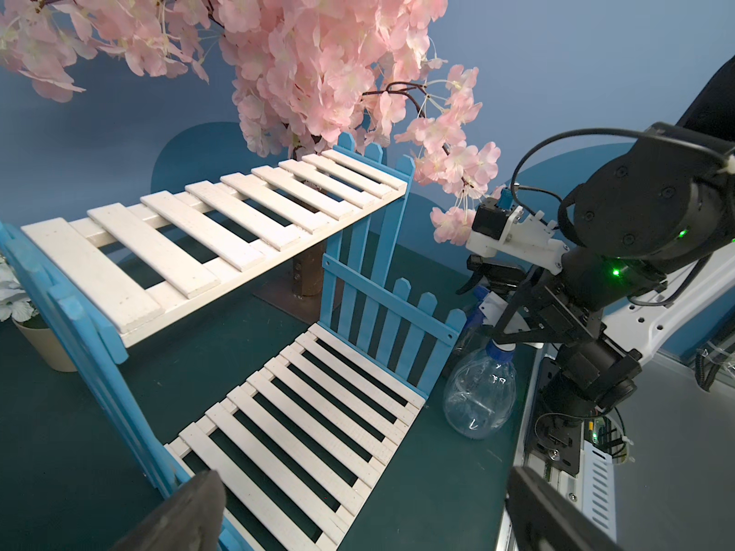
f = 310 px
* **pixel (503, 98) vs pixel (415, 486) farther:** pixel (503, 98)
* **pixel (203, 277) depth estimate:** 0.160m
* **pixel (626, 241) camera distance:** 0.203m
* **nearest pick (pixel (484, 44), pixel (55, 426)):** pixel (55, 426)
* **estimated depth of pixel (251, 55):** 0.331m
